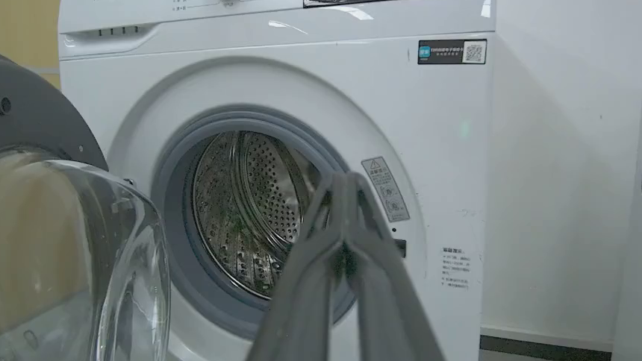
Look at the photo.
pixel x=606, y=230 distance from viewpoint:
31 inches
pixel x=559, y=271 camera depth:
33 inches
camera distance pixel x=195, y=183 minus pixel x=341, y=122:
6 inches
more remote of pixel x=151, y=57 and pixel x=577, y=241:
Pixel x=577, y=241
